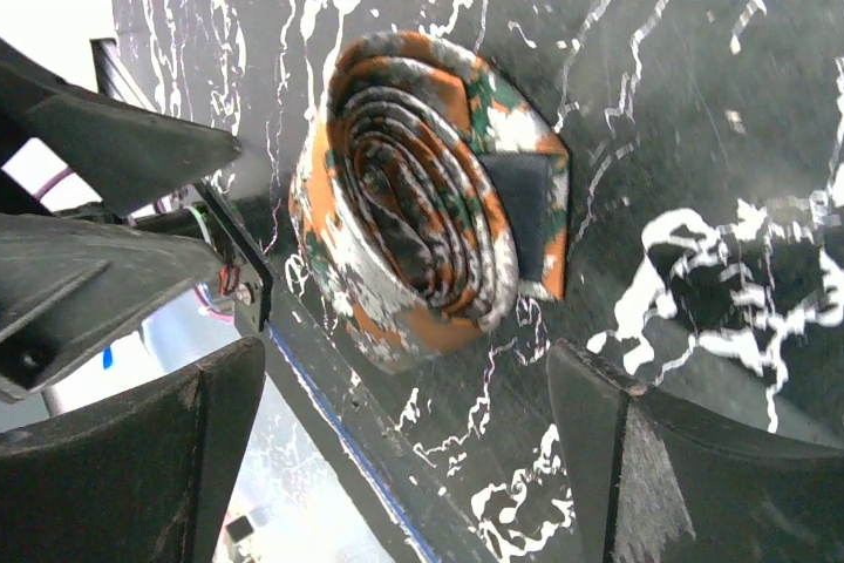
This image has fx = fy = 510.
[request] I need to line up with the fabric at <399, 217>. How far sideways?
[reply] left: 4 mm
[request] How far forward is the fabric at <399, 217>, measured from the fingertips along where the gripper points?
[reply] approximately 70 mm
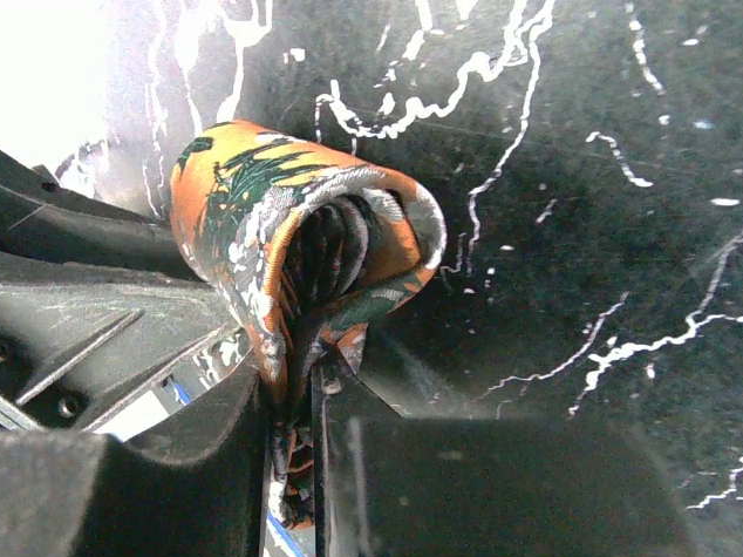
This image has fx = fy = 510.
[request] I need to line up with the fabric at <325, 284>. How far sideways?
[reply] right: 9 mm
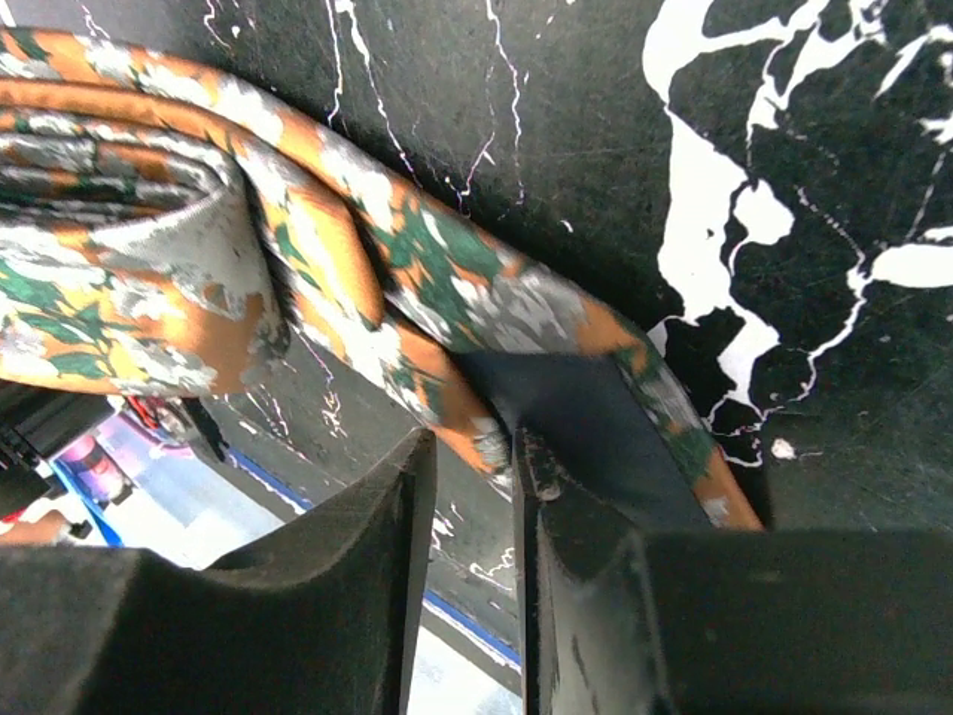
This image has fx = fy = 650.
[request] I need to line up with the fabric at <154, 216>. How far sideways?
[reply] left: 58 mm
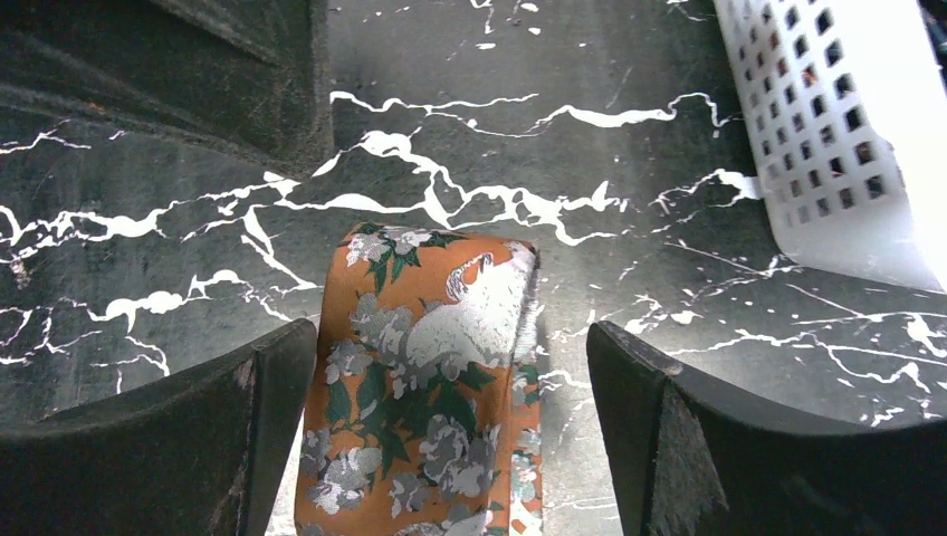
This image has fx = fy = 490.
[request] I need to line up with the basket at <833, 61>. How far sideways?
[reply] right: 113 mm
